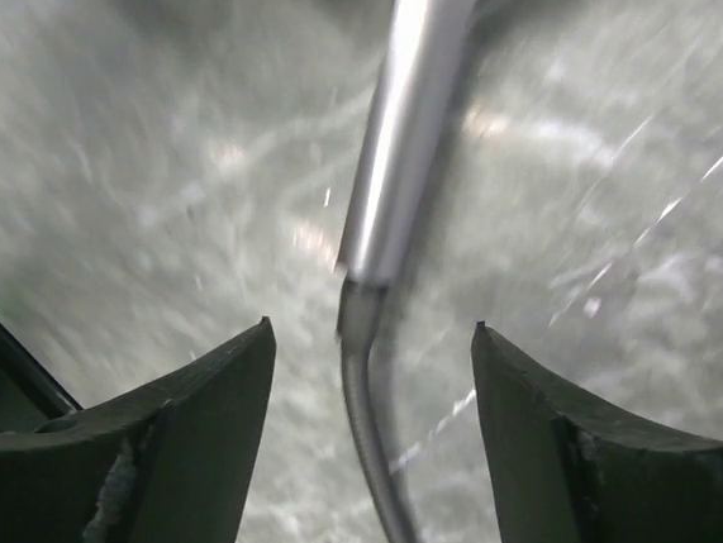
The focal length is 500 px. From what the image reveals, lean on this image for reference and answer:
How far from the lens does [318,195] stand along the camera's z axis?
0.857ft

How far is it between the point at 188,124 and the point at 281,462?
0.196 meters

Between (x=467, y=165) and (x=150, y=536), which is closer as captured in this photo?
(x=150, y=536)

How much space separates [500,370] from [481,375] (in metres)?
0.025

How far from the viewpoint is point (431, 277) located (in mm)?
252

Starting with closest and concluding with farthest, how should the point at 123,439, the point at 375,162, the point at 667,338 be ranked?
the point at 123,439 < the point at 375,162 < the point at 667,338

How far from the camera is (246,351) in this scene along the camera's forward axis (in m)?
0.127

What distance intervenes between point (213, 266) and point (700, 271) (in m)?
0.247

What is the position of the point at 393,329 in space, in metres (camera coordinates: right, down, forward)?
(0.017, 0.030, 0.260)

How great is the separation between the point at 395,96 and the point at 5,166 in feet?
0.825

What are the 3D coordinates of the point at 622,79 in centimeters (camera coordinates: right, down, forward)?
(11.8, -8.7, 21.9)

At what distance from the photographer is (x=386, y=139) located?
201mm

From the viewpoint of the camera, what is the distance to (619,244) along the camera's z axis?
0.228 m

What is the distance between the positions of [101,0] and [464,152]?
0.214 meters

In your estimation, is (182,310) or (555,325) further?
(182,310)

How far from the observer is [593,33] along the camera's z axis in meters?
0.220

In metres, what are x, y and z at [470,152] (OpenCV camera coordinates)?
(0.053, -0.058, 0.240)

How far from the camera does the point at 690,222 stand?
0.219 metres

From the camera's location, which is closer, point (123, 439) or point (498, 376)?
point (123, 439)

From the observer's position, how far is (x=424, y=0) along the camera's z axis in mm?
185

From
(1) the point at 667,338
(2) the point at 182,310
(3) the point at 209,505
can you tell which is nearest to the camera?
(3) the point at 209,505

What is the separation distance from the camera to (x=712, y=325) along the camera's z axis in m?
0.222

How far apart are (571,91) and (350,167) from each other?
0.111 metres
